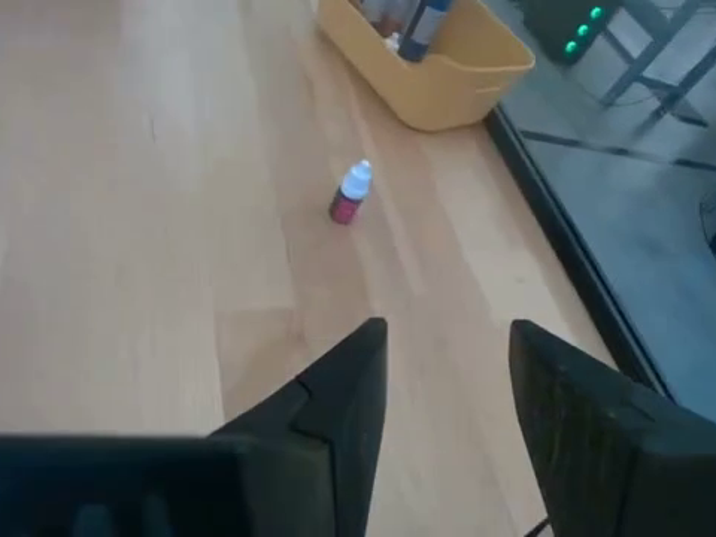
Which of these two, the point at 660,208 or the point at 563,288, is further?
the point at 660,208

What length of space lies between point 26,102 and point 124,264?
0.431ft

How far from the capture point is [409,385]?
0.283 metres

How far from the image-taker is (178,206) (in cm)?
30.1

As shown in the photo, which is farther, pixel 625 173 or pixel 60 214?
pixel 625 173

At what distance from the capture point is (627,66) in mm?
2946

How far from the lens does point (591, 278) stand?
388 millimetres

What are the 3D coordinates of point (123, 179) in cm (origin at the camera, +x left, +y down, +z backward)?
(13.8, -5.3, -29.9)

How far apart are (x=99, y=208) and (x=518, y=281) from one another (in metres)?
0.290

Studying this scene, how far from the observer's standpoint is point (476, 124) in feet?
1.625

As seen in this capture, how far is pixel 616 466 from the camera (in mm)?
61

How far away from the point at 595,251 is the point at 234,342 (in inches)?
82.32

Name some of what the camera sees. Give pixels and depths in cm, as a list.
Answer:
- yellow tray (427, 67): 39.4 cm

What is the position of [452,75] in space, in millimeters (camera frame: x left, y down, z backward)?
(-79, -160, -394)

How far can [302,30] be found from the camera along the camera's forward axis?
1.572ft

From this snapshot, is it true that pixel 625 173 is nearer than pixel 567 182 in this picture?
No

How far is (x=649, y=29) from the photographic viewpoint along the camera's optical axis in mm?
2717

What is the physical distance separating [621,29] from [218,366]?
3.620 meters
